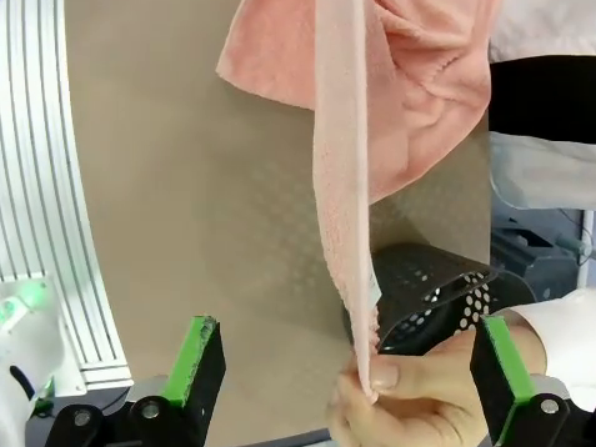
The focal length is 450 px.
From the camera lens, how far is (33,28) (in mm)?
606

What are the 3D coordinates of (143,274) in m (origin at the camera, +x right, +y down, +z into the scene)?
(-0.214, 0.070, 0.597)

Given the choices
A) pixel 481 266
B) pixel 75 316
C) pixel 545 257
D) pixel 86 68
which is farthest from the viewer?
pixel 545 257

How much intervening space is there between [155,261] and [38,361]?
0.945 feet

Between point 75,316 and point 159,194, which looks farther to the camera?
point 75,316

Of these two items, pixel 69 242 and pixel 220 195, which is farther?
pixel 69 242

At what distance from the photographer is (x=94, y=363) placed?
0.757 meters

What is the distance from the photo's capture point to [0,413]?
19.04 inches

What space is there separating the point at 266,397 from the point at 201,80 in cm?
48.2

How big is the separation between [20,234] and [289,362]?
0.501m

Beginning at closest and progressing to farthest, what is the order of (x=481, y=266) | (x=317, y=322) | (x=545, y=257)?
(x=481, y=266) → (x=317, y=322) → (x=545, y=257)

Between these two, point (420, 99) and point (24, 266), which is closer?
point (420, 99)

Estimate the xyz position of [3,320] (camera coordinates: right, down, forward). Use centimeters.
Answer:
(-50.2, 16.6, 64.3)

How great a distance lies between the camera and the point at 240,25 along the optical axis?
501mm

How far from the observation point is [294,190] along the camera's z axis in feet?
2.007

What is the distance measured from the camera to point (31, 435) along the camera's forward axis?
1.710 meters

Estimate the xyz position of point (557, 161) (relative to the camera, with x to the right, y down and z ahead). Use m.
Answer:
(0.358, -0.084, 0.550)

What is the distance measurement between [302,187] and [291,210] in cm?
3.4

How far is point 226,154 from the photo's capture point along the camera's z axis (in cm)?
58.2

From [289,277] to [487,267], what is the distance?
0.283m

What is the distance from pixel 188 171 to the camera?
1.895 feet

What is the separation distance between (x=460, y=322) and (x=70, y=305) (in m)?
0.662

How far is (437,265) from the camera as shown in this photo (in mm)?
510
